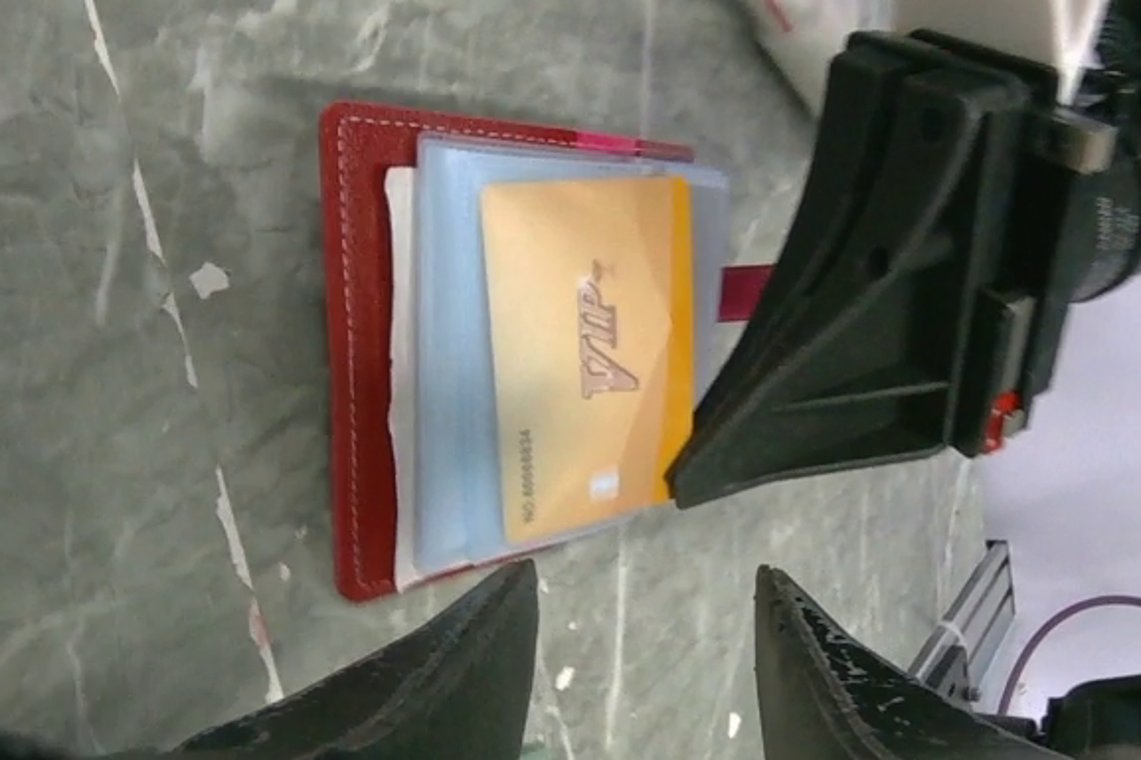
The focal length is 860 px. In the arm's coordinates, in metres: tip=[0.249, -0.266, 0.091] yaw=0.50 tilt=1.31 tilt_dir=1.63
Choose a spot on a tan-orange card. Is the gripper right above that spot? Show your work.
Tan-orange card: at (586, 238)
Going straight down, the gripper lands at: (366, 587)
Offset right in the image ≈ 0.015 m
Offset up in the image ≈ 0.077 m
Image right, in the arm's axes = (cos(yaw), sin(yaw)) = (cos(0.50), sin(0.50)) = (0.878, 0.479)
Image up, in the arm's axes = (-sin(yaw), cos(yaw)) = (-0.479, 0.878)
Move = offset right × image right + offset up × image up = 0.015 × (0.878, 0.479) + 0.077 × (-0.479, 0.878) = (-0.024, 0.075) m
Target = tip + move = (0.249, -0.266) + (-0.024, 0.075) = (0.225, -0.191) m
Distance to move = √((-0.024)² + 0.075²) = 0.079 m
Lined up (within 0.02 m)? 0.079 ≥ 0.02, so no
